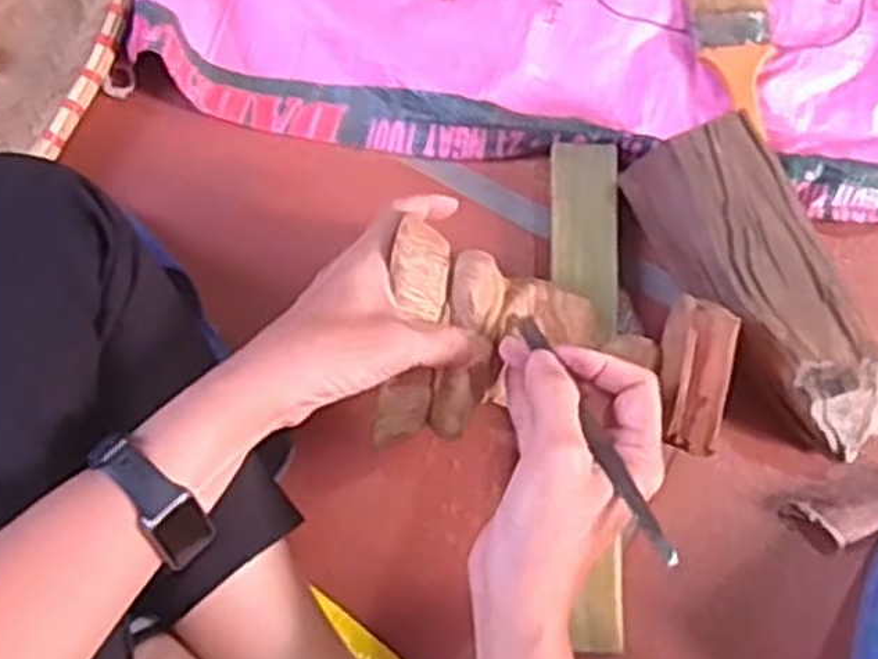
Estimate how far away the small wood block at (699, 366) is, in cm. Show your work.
Opposite edges: (710, 301), (676, 449)
Actual size across the line of sight ≈ 7.6 cm
Size in pixels = √((710 − 676)² + (449 − 301)²) = 152 px
Focal length ≈ 990 px
Depth = focal length × actual size / size in pixels = 990 × 7.6 / 152 = 49.5 cm
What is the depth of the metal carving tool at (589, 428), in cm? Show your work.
Opposite edges: (523, 320), (673, 568)
Actual size across the line of sight ≈ 13.4 cm
Size in pixels = √((673 − 523)² + (568 − 320)²) = 290 px
Depth = focal length × actual size / size in pixels = 990 × 13.4 / 290 = 45.7 cm
